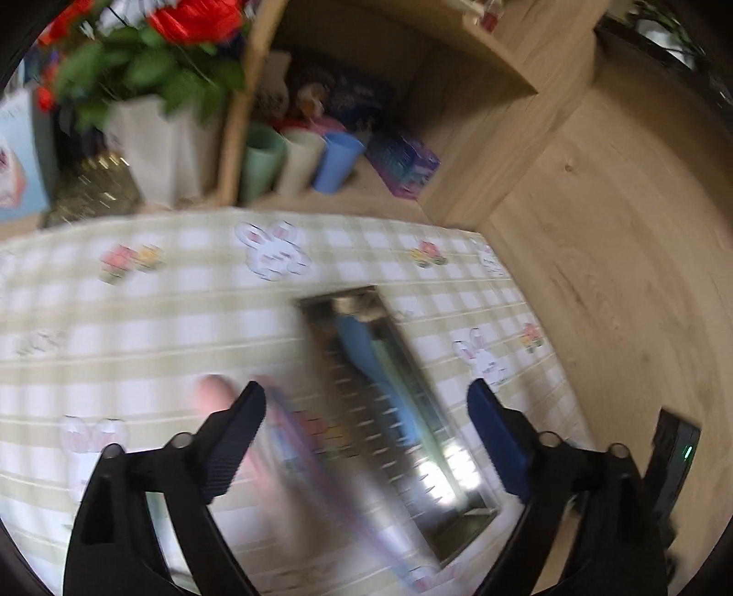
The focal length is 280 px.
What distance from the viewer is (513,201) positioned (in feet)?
1.73

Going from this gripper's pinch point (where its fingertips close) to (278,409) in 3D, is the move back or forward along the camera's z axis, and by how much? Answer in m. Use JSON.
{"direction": "forward", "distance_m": 0.103}

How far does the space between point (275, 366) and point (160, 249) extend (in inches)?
7.86

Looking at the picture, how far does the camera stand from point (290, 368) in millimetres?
261

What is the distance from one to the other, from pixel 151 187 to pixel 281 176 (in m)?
0.21

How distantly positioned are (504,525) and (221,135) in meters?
0.63

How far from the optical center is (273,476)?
196 millimetres

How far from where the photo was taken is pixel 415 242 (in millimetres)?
472

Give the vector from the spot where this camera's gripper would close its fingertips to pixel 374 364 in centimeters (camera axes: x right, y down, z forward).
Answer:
(1.1, 2.9, 16.6)

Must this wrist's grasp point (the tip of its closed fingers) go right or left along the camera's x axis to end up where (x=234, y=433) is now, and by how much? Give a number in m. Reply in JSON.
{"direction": "left", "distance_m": 0.045}

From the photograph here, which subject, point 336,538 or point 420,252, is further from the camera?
point 420,252

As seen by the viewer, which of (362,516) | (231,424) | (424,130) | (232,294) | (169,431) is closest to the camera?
(231,424)

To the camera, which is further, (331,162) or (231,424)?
(331,162)

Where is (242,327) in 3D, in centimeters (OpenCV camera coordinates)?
(-12.3, 2.2, 26.4)

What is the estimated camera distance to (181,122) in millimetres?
215

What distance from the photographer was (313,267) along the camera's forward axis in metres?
0.35

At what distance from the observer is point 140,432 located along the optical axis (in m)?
0.16

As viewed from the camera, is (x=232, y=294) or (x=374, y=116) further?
(x=374, y=116)

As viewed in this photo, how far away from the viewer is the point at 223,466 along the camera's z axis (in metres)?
0.07

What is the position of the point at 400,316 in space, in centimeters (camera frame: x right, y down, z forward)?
(4.6, 1.5, 35.9)

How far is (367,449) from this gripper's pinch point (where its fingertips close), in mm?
153

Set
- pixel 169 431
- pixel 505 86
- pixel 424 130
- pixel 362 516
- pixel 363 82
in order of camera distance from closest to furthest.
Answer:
pixel 169 431 < pixel 362 516 < pixel 505 86 < pixel 363 82 < pixel 424 130

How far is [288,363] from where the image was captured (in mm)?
264

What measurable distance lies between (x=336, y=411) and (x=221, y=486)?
19.3 cm

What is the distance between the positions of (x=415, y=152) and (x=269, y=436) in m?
0.54

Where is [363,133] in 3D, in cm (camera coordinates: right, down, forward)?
(-0.3, -42.1, 60.3)

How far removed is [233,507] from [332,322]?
0.707ft
